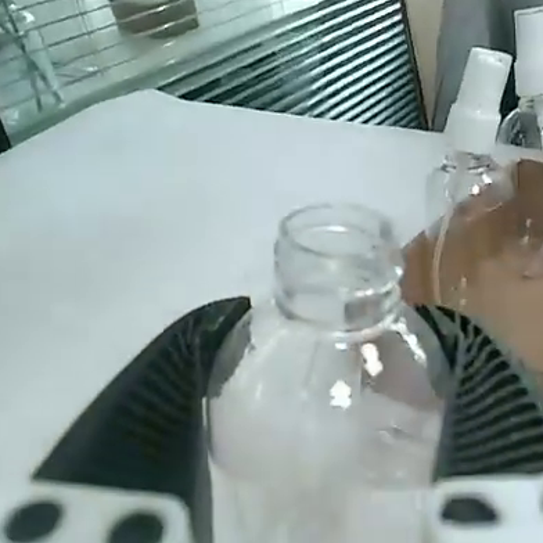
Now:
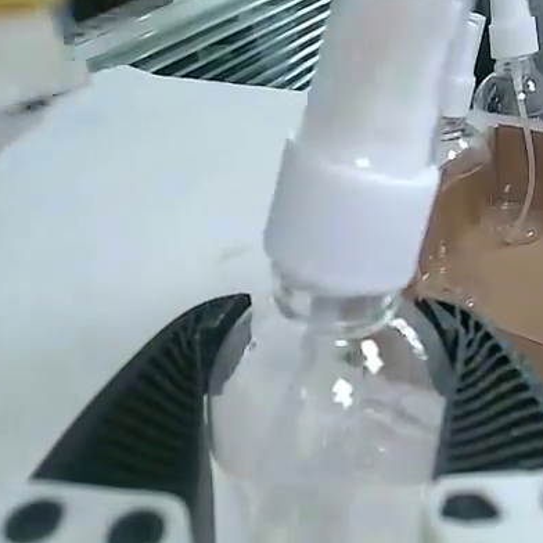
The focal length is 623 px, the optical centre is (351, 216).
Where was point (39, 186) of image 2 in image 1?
[66, 205]
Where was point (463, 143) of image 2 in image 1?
[486, 178]
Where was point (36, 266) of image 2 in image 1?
[61, 284]
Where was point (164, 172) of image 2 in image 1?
[188, 195]
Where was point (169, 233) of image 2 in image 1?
[192, 255]
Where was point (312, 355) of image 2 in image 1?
moved
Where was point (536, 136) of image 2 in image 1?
out of view
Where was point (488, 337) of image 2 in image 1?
on the gripper
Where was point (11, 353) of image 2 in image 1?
[34, 371]
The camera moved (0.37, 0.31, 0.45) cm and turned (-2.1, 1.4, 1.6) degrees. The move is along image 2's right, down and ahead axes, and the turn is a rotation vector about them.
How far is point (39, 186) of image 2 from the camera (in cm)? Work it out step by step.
In image 1: (66, 205)
Lens distortion: small
Without the rotation = (66, 205) rotated by (2.1, -1.4, -1.6) degrees = (47, 190)
Parallax in x = 47 - 39 = 8 px, too small to triangulate
Estimated depth ≈ 56.3 cm
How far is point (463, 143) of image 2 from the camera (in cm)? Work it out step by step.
In image 1: (486, 178)
Lens distortion: small
Without the rotation = (486, 178) rotated by (2.1, -1.4, -1.6) degrees = (469, 152)
Parallax in y = 152 - 143 = 9 px, too small to triangulate
Estimated depth ≈ 30.9 cm
